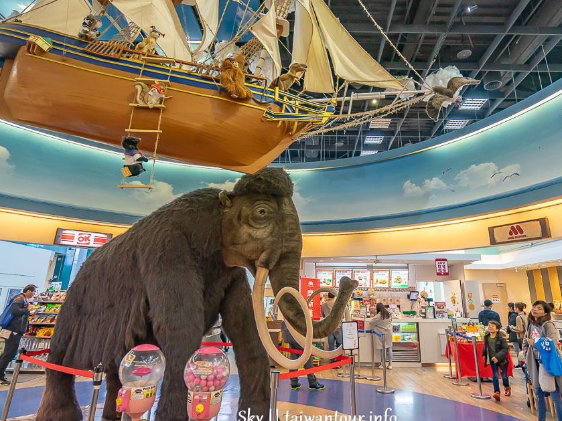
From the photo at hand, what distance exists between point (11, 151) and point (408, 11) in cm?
1017

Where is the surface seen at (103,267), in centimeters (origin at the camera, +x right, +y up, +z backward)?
(-162, -51, -345)

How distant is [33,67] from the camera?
108 inches

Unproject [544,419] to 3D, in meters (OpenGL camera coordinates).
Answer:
(3.34, -2.64, -4.20)

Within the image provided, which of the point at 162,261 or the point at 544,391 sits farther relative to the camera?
the point at 544,391

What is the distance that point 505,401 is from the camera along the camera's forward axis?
5.47 meters

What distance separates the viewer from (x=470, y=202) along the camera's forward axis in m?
8.53

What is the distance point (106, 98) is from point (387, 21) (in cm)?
673

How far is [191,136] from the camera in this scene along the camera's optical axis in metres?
2.93

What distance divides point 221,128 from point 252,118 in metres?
0.28

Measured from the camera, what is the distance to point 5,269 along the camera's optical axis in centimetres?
962

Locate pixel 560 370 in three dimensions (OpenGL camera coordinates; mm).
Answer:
(3367, -1919, -3943)

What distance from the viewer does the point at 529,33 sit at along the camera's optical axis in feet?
22.1

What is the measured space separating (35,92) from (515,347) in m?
13.3

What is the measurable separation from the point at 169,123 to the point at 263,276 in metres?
1.44

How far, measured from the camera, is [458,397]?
5.67 meters

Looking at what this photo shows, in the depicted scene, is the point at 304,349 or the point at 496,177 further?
the point at 496,177

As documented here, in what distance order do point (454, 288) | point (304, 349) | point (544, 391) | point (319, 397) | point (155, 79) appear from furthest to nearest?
1. point (454, 288)
2. point (319, 397)
3. point (544, 391)
4. point (155, 79)
5. point (304, 349)

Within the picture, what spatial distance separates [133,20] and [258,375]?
144 inches

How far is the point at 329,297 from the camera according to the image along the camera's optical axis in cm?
758

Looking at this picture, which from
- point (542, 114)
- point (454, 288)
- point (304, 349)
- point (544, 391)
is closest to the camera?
point (304, 349)

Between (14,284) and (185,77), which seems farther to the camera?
(14,284)

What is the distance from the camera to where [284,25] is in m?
4.85
